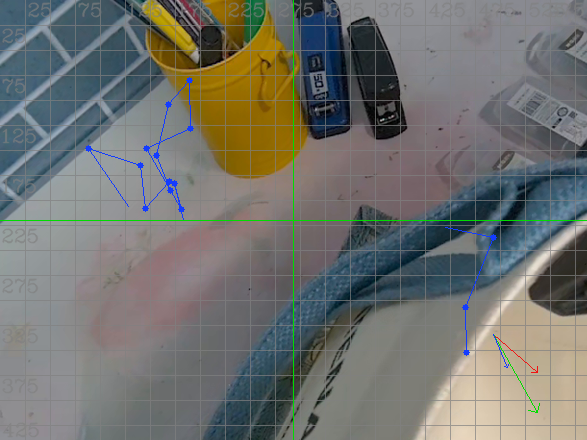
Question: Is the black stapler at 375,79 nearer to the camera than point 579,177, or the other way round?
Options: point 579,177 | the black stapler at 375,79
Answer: point 579,177

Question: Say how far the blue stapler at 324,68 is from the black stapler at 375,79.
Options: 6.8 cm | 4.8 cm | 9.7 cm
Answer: 4.8 cm

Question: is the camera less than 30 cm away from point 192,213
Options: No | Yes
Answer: No

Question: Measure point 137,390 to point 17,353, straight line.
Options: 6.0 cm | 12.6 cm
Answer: 12.6 cm

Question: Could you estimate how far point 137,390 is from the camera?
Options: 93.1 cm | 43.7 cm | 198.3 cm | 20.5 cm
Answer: 43.7 cm

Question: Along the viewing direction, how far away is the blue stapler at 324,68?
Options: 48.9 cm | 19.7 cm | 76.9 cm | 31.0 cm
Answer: 48.9 cm

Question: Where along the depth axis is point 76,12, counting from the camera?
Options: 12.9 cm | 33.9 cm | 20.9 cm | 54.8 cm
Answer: 54.8 cm

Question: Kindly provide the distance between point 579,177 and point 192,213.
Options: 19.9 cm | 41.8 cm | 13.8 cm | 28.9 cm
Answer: 41.8 cm

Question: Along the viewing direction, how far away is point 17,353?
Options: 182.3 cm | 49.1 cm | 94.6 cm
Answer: 49.1 cm

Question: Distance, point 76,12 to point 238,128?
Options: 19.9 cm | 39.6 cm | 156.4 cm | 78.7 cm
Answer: 19.9 cm

